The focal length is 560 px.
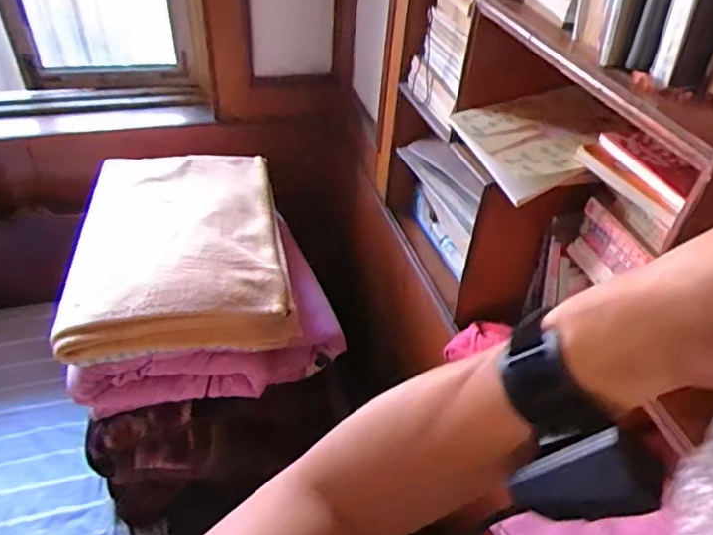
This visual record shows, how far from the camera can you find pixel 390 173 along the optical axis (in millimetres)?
1200

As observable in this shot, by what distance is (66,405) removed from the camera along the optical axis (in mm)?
1255

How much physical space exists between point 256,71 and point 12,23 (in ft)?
1.861

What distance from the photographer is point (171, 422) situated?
103.3cm

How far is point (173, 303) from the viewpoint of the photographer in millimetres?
874

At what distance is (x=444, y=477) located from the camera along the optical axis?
322mm

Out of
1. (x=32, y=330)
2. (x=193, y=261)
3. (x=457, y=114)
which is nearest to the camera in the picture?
(x=457, y=114)

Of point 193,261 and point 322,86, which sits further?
point 322,86

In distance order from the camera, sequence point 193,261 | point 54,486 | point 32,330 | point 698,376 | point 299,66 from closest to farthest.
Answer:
point 698,376, point 193,261, point 54,486, point 32,330, point 299,66

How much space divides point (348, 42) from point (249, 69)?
29.2 cm

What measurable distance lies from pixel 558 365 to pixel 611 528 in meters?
0.399

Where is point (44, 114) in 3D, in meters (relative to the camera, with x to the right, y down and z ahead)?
(-0.754, -0.369, 1.349)

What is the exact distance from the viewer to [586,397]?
0.257 meters

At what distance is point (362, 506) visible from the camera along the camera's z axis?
0.318 m

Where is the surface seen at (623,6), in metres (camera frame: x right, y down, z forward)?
(0.251, -0.246, 0.527)

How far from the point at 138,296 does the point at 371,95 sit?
0.853 metres

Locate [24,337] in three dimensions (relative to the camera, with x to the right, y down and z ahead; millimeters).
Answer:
(-803, 169, 1351)

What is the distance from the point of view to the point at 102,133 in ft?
4.553

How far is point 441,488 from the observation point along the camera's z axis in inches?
12.99

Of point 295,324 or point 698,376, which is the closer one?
point 698,376

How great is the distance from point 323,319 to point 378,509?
735mm

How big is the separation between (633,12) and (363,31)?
36.26 inches

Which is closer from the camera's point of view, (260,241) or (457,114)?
(457,114)
